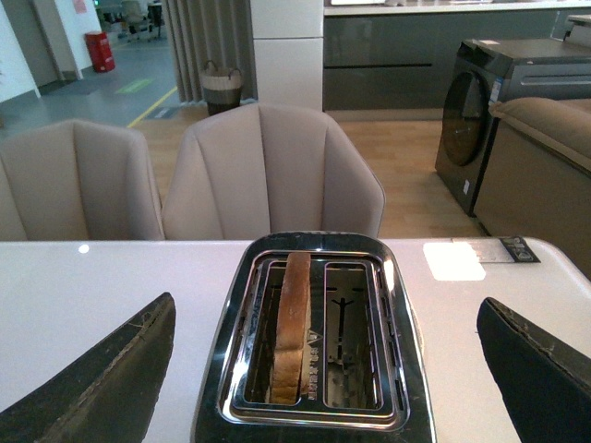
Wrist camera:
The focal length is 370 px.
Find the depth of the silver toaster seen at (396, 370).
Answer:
254 millimetres
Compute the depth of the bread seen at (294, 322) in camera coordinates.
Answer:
241 millimetres
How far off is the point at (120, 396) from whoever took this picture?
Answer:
74 millimetres
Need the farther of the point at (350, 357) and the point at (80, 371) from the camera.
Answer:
The point at (350, 357)
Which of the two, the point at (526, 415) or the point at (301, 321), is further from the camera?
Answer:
The point at (301, 321)
